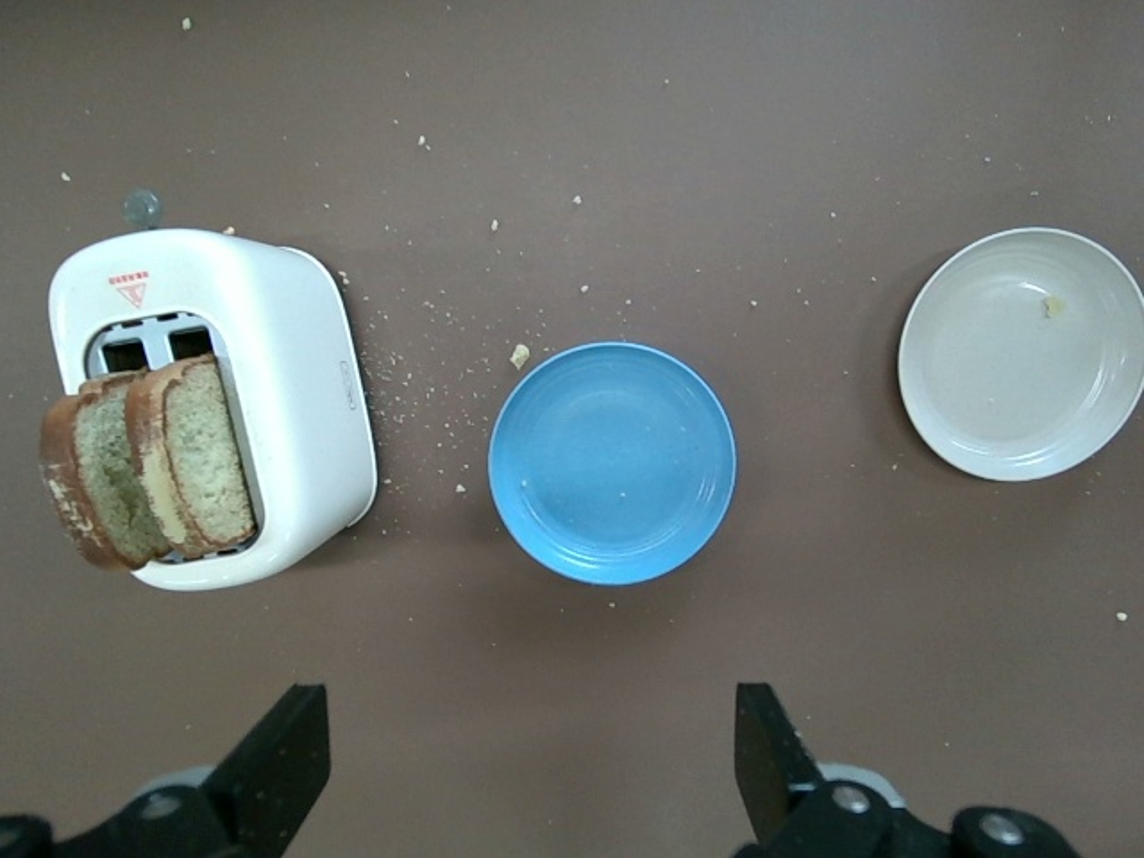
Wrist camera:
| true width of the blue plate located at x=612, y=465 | 20.0 centimetres |
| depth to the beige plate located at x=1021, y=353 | 55.3 centimetres |
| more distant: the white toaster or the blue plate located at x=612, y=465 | the blue plate |
